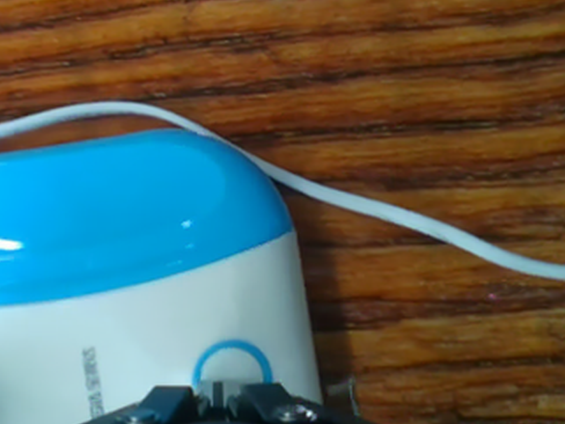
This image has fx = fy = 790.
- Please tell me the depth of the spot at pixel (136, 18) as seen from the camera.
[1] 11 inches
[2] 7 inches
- 1
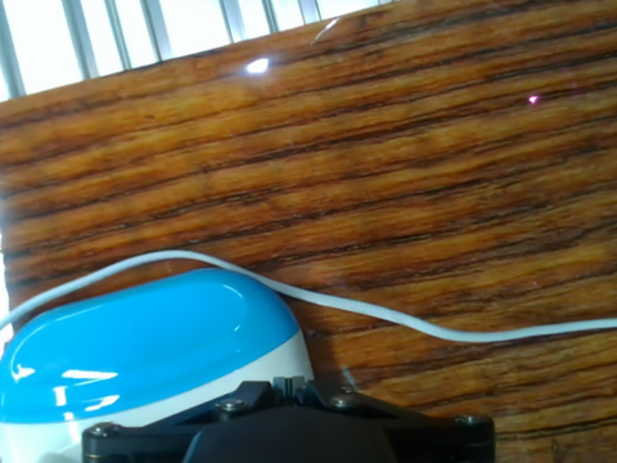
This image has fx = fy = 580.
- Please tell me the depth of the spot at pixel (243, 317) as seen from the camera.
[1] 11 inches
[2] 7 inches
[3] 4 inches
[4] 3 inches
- 1
